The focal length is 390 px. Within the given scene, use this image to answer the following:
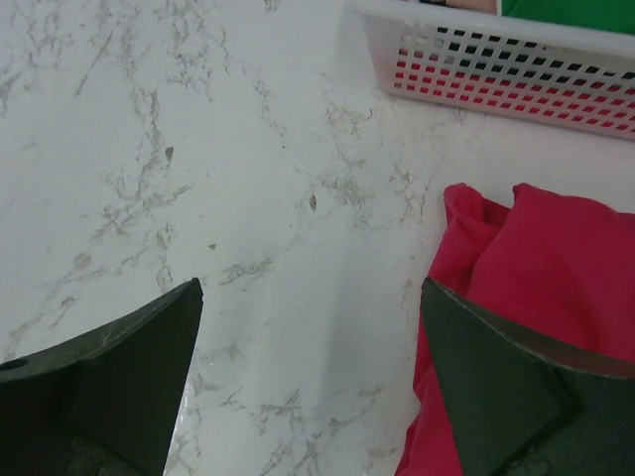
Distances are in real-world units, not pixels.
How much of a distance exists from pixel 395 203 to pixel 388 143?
56mm

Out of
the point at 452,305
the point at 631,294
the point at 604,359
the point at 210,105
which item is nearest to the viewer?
the point at 604,359

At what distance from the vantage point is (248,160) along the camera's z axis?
12.24 inches

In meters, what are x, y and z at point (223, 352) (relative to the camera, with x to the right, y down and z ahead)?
(-0.059, 0.073, 0.250)

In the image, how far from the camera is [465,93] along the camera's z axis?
0.293 meters

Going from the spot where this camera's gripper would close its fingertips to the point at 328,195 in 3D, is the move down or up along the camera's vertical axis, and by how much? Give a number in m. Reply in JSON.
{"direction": "up", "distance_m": 0.053}

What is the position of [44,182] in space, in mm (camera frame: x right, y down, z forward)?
(-221, -46, 313)

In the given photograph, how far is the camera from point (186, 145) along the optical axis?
1.051 feet

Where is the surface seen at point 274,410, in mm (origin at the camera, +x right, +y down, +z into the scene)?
(-25, 104, 234)

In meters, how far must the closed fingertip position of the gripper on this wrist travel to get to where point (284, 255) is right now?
0.128

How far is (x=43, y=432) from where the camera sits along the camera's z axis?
64mm

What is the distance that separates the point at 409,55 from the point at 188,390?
10.46 inches

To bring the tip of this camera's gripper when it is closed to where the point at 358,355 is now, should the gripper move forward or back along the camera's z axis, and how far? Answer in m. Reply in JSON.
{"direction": "forward", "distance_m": 0.096}

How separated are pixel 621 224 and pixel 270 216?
218mm

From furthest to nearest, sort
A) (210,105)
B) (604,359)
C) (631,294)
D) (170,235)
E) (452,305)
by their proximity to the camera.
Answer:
(210,105) > (170,235) > (631,294) > (452,305) > (604,359)

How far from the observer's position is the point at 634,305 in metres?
0.201

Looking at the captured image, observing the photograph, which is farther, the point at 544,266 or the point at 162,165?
the point at 162,165

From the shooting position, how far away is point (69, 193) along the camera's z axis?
307 mm

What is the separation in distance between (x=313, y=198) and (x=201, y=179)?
9.0 centimetres

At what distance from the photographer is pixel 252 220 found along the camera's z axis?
0.945 ft

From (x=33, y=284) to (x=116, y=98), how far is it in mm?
175

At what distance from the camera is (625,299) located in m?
0.202

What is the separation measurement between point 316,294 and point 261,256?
48 mm

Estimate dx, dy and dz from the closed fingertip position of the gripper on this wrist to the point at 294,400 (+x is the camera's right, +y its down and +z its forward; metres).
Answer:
(-0.011, 0.078, 0.087)

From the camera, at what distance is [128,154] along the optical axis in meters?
0.320

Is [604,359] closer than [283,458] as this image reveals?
Yes
